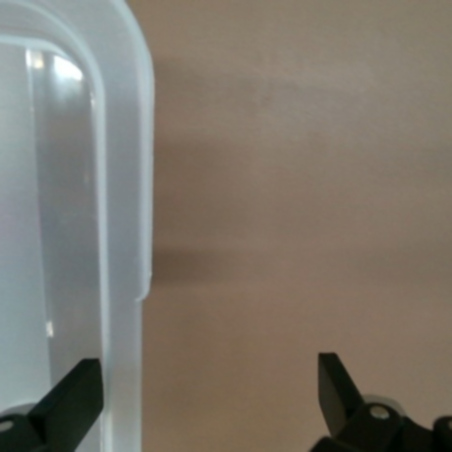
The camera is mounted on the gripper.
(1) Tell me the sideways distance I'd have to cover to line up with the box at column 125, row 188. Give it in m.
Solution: Left 0.038m
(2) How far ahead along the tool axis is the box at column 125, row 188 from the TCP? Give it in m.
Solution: Approximately 0.009m
